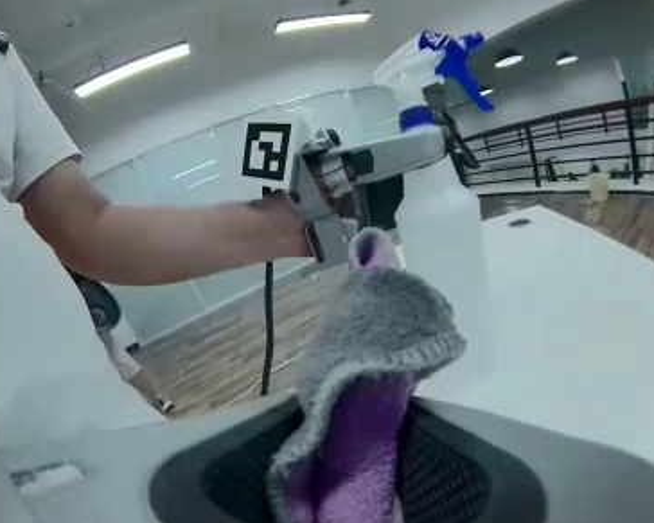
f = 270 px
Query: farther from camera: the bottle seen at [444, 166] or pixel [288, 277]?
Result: pixel [288, 277]
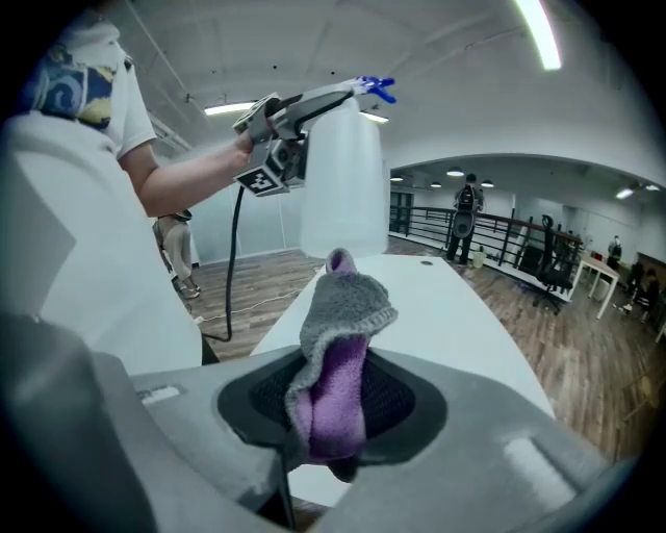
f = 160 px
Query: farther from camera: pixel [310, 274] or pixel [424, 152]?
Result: pixel [424, 152]
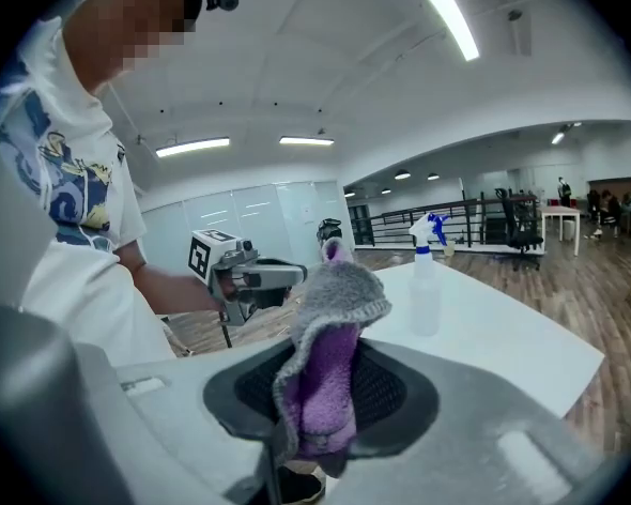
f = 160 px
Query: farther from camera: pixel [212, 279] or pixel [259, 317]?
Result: pixel [259, 317]
